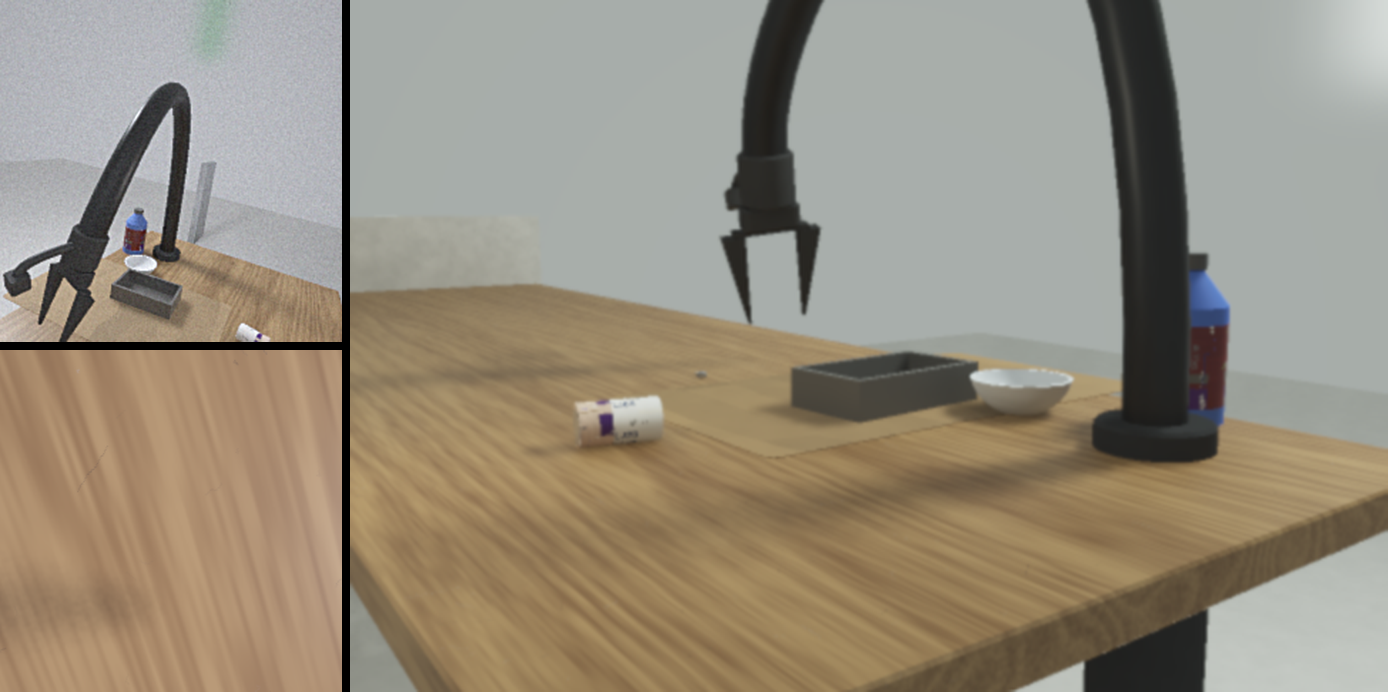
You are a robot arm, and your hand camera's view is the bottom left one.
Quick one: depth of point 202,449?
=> It's 17.0 cm away.
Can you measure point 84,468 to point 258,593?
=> That's roughly 6.8 cm.
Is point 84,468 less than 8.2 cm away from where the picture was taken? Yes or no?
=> no
